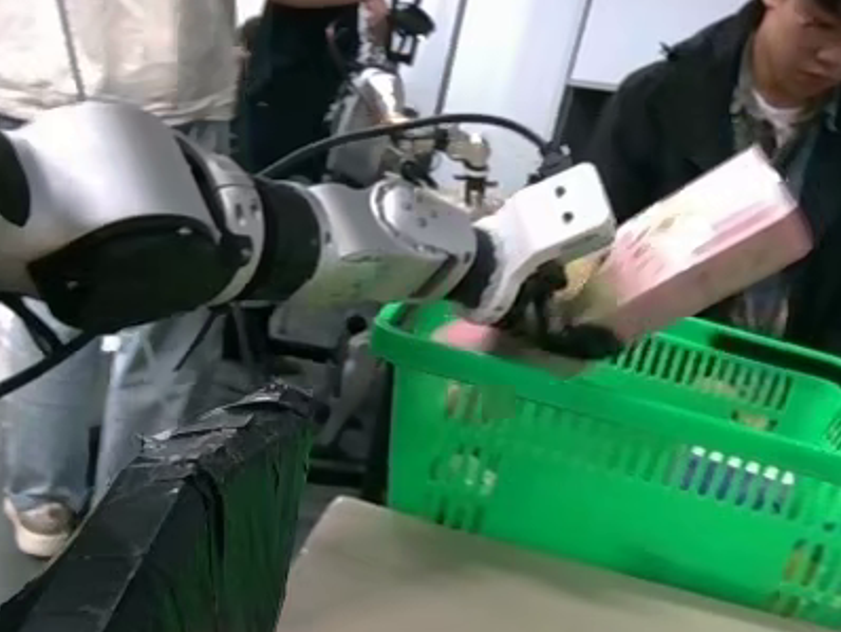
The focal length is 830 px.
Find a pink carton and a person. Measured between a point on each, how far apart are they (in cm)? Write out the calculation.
Pink carton: at (696, 242), depth ≈ 48.1 cm
Person: at (835, 96), depth ≈ 92.5 cm
Difference across the image ≈ 34.2 cm
Depth difference = 92.5 - 48.1 = 44.4 cm
Total distance = √(difference across the image² + depth difference²) = √(34.2² + 44.4²) = 56.0 cm
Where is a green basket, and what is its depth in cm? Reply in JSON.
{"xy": [683, 459], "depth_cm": 54.2}
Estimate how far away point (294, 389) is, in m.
0.100
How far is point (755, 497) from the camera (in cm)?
54.8
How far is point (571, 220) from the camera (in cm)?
45.8
